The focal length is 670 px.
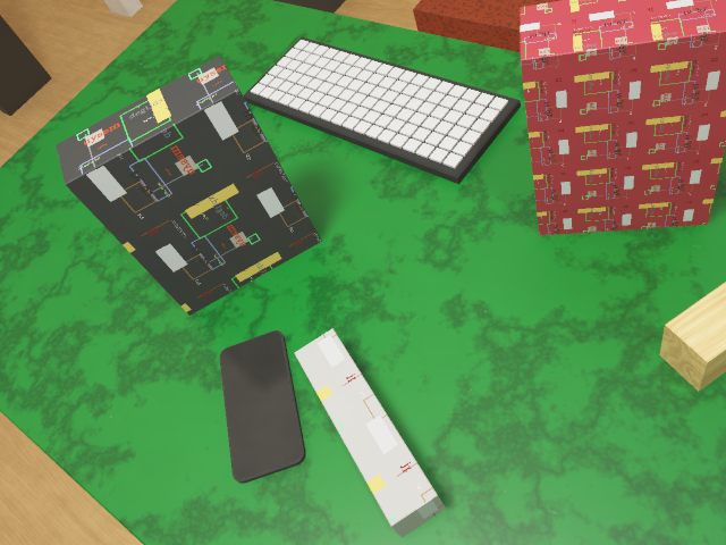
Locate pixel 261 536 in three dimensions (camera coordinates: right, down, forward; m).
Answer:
(-0.089, 0.230, 0.588)

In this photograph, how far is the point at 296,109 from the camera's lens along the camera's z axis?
0.876 meters

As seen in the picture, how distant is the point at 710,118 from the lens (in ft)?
1.738

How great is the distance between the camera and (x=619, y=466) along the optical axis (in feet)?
1.768

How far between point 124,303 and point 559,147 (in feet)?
1.694

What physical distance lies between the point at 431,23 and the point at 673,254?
54.81 inches

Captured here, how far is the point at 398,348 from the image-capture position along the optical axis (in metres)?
0.654

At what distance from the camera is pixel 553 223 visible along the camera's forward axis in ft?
2.170

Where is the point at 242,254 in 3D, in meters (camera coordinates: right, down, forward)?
(-0.129, -0.019, 0.718)

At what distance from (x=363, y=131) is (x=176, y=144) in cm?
28.4

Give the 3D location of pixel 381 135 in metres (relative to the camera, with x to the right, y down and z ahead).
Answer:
(0.022, -0.163, 0.801)

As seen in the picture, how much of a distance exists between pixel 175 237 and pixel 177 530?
0.274 meters

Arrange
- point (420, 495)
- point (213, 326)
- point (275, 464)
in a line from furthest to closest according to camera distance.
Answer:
point (213, 326) → point (275, 464) → point (420, 495)

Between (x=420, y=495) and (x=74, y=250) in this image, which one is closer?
(x=420, y=495)

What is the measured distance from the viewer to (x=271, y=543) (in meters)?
0.582

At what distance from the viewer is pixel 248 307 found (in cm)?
73.4

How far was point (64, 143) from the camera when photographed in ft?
1.987

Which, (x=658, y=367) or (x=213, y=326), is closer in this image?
(x=658, y=367)

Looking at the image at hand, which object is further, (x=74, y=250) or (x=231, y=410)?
(x=74, y=250)

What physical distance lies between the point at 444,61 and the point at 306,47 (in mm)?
202

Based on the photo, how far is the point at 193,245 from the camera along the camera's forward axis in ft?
2.231

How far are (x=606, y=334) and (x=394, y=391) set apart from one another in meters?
0.199

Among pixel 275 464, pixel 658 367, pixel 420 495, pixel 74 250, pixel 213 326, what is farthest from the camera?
pixel 74 250
